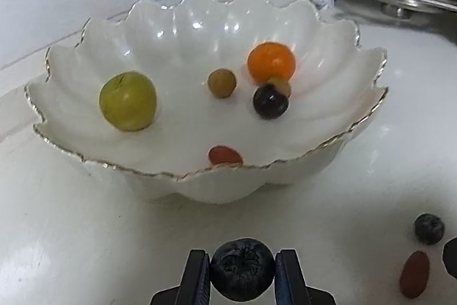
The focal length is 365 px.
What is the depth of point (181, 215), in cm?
24.6
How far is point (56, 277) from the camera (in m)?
0.209
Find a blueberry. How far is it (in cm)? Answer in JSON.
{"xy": [242, 269], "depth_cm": 11.4}
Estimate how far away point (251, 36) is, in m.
0.371
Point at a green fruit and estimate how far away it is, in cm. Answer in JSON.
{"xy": [128, 100], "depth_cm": 27.1}
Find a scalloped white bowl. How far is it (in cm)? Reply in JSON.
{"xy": [185, 24], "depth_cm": 37.3}
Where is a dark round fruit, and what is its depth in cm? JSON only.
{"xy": [269, 100], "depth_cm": 29.2}
